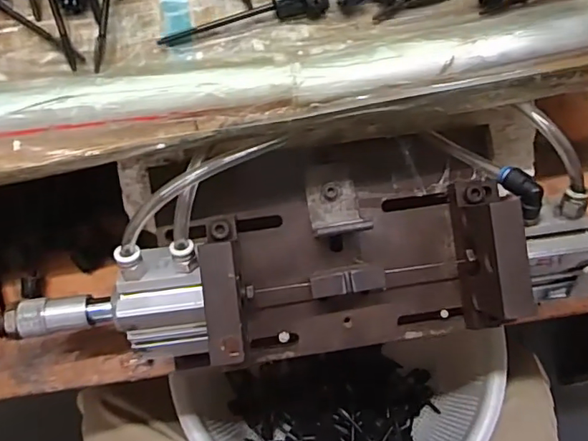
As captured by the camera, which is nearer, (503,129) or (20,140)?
(20,140)

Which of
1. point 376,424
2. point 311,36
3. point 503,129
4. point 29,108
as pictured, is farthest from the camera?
point 376,424

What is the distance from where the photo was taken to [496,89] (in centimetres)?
30.4

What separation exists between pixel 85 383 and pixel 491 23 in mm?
366

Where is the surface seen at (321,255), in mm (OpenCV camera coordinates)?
(20, 25, 372)

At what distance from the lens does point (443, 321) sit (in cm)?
37.7

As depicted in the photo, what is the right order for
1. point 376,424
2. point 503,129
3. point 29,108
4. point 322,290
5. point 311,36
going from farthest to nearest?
point 376,424 → point 503,129 → point 322,290 → point 311,36 → point 29,108

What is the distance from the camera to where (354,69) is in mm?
286

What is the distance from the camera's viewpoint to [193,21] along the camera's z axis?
0.316 meters

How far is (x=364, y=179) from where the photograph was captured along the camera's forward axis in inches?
14.80

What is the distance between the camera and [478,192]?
0.355m

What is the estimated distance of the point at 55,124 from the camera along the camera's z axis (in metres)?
0.283

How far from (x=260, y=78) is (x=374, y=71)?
63 millimetres

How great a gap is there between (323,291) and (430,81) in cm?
14.7

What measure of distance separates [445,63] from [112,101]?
0.183m

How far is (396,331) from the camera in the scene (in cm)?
37.6

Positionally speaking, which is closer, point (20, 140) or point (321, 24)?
point (20, 140)

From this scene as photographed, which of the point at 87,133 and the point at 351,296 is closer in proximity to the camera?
the point at 87,133

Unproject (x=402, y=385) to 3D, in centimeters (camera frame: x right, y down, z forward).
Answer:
(13.6, 20.5, 64.2)

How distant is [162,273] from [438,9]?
23.3 centimetres

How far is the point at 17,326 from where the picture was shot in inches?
12.83

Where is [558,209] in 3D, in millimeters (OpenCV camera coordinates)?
(170, -7, 328)

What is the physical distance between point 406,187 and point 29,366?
1.002 feet
